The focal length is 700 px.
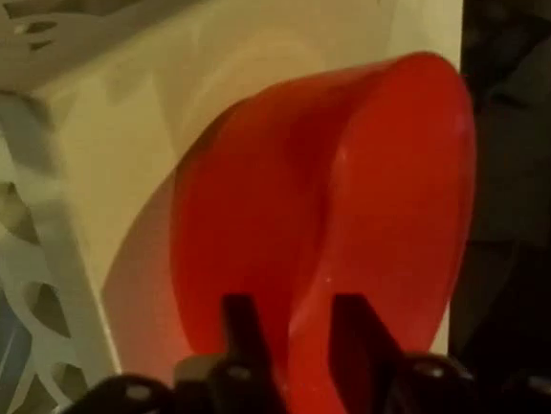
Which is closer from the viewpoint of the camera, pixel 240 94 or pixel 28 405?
pixel 240 94

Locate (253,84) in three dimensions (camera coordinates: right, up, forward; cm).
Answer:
(-0.7, 3.7, 21.7)

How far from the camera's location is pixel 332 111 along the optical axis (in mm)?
178

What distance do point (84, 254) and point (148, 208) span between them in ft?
0.079

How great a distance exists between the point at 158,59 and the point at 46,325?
114mm

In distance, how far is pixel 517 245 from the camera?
2307mm

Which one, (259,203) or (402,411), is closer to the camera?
(402,411)

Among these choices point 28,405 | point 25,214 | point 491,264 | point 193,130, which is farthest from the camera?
point 491,264

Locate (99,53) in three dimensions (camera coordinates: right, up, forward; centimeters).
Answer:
(-4.3, 3.7, 16.8)

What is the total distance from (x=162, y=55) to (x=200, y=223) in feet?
0.148

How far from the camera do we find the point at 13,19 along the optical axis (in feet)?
0.892

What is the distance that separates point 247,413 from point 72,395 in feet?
0.570

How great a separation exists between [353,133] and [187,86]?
4.9 centimetres

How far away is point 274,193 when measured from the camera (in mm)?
176

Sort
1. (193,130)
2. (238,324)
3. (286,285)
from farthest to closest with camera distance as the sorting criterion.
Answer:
(193,130), (286,285), (238,324)

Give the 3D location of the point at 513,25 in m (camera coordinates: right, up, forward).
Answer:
(0.582, 0.449, 1.902)

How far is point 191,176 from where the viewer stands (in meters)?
0.194

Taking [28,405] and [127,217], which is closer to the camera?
[127,217]

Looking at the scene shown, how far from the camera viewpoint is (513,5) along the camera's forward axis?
1897 millimetres

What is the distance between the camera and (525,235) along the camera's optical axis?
227.5cm

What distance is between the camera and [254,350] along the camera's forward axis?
0.138 meters

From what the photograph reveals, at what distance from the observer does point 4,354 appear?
562 millimetres
